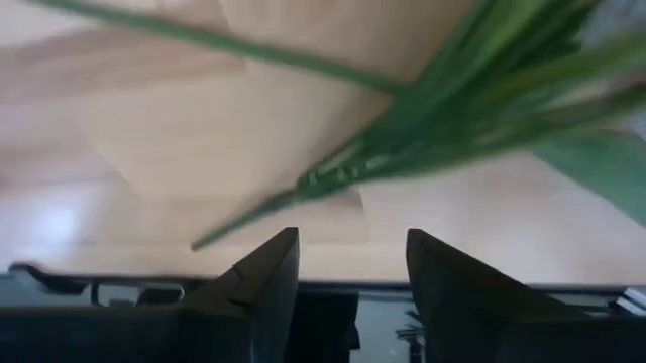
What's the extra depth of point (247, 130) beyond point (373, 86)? 0.9 inches.
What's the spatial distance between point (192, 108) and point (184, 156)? 1.2 inches.
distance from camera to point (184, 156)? 6.3 inches.
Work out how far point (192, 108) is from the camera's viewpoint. 5.5 inches.
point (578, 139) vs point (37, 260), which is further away Point (37, 260).
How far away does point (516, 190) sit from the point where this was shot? 5.7 inches.
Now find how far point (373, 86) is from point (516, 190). 3.2 inches.
